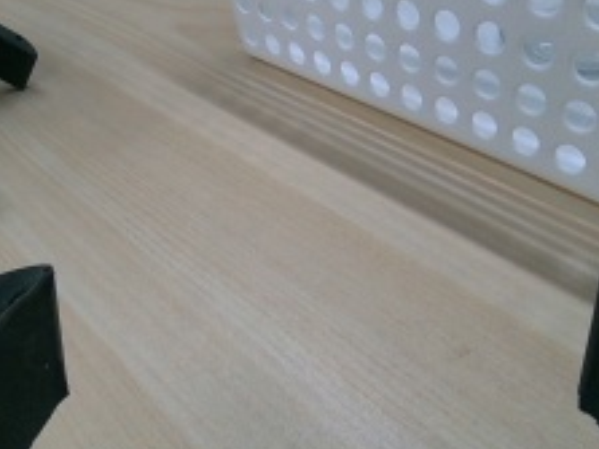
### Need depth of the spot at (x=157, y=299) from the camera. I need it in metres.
Depth: 0.177 metres.

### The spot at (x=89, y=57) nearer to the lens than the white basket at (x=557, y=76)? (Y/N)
N

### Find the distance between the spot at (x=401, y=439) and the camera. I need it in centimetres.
13.8 centimetres.

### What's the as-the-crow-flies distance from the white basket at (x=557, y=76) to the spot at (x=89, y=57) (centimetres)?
Straight line: 22.8 centimetres.

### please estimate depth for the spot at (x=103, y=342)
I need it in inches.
Estimated at 6.6 inches.

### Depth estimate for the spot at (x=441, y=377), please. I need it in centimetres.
The camera is 14.8 centimetres from the spot at (x=441, y=377).

